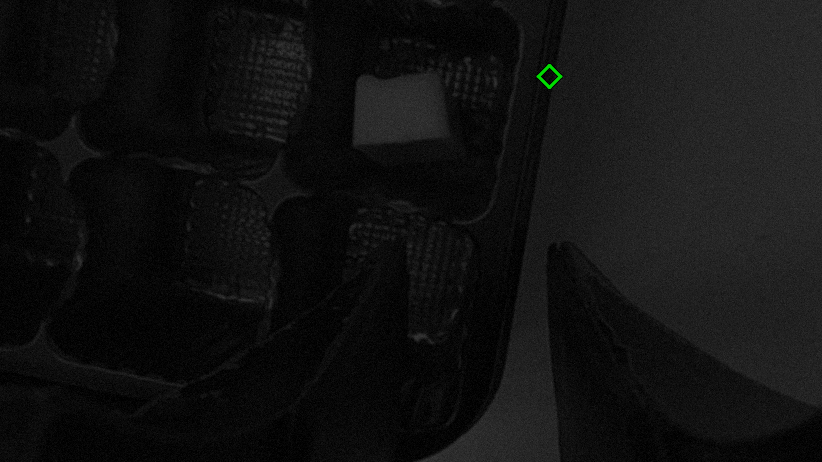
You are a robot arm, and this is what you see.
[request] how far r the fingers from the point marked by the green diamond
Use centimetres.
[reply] 3.7 cm
